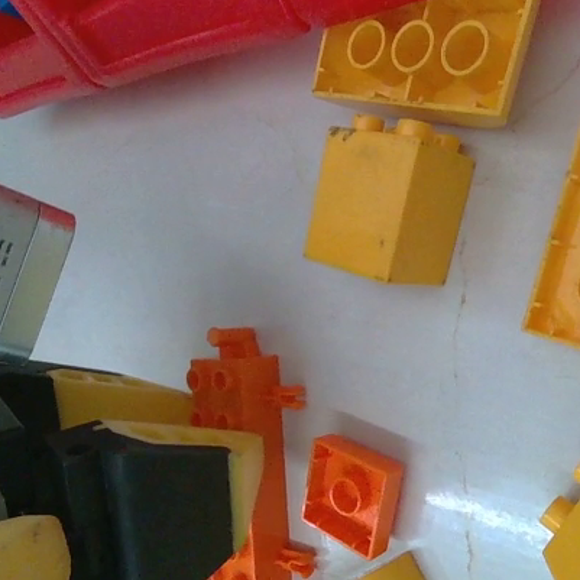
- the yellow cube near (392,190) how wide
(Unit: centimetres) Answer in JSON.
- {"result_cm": 4.2}
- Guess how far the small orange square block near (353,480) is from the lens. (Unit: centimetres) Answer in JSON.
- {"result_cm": 18.7}
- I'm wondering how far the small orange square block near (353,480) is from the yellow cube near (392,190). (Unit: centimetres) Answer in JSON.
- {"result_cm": 9.4}
